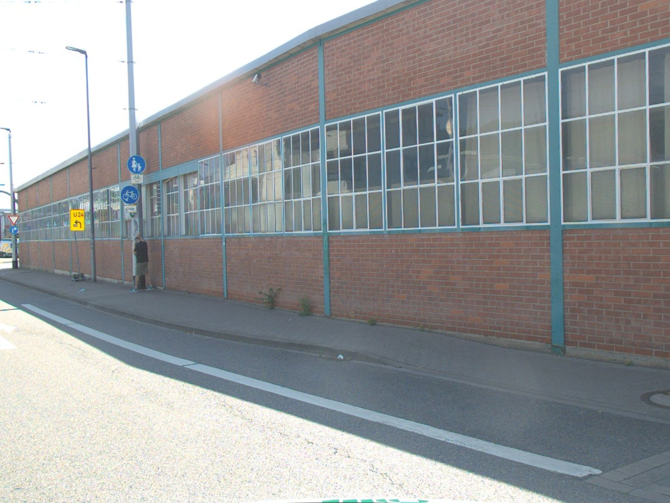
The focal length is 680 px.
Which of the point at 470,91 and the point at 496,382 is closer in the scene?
the point at 496,382

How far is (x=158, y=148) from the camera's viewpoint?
71.1 feet

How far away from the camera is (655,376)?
24.9ft

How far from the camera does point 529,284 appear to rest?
9394mm

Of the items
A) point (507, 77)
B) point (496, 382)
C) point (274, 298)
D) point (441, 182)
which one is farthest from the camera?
point (274, 298)

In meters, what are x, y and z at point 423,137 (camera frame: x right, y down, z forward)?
(1.51, -1.86, 11.56)

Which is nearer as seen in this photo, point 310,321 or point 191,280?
point 310,321

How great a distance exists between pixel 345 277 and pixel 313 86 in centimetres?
365

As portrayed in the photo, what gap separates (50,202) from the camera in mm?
38958

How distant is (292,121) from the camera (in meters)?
13.9

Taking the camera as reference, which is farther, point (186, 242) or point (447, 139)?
point (186, 242)

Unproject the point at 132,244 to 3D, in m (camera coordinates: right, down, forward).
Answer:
(-7.37, -0.26, 24.68)

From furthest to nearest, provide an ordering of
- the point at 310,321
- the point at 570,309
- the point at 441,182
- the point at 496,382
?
1. the point at 310,321
2. the point at 441,182
3. the point at 570,309
4. the point at 496,382

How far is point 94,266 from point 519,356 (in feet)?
75.3

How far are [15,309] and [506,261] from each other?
1478 centimetres

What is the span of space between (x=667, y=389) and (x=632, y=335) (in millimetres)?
1238

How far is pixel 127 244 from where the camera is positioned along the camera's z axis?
25.1 m

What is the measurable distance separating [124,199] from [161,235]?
64.1 inches

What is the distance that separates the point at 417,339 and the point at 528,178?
2.78 meters

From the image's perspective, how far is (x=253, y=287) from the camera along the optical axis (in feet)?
52.0

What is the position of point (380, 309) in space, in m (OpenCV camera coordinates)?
(0.80, 0.96, 11.84)

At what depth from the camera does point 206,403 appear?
7.18 metres

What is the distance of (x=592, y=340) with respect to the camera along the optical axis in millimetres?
8665
